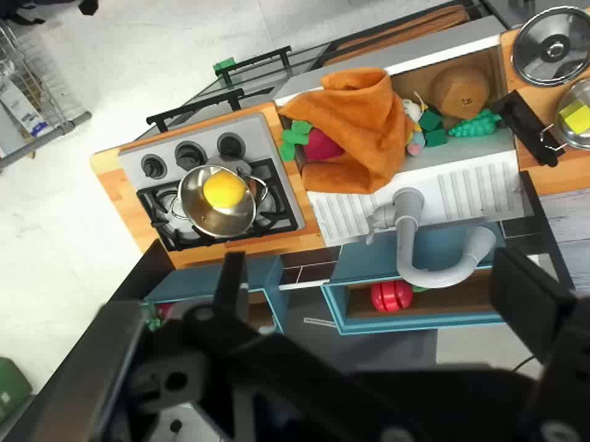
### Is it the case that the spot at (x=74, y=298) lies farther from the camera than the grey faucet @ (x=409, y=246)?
Yes.

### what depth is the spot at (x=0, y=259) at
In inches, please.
79.0 inches.

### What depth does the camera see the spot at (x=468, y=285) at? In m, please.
0.629 metres.

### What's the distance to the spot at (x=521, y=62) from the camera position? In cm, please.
58.3 centimetres.

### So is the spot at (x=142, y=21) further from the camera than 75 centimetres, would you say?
Yes.

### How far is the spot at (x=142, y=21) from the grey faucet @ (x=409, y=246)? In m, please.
1.064 metres.

